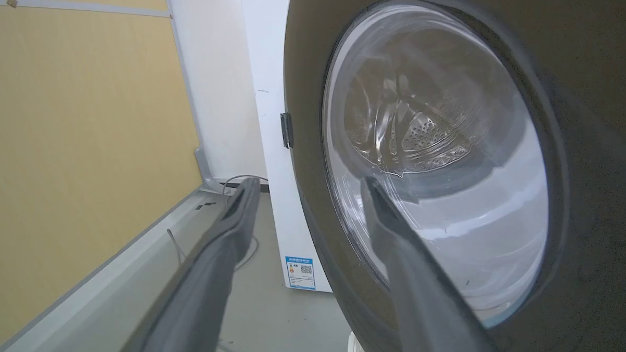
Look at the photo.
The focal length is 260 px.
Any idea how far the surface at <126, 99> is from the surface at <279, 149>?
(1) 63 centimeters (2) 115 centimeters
1
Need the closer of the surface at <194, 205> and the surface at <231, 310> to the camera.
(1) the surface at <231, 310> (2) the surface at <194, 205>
1
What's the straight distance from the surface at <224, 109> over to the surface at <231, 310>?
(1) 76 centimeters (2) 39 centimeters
1
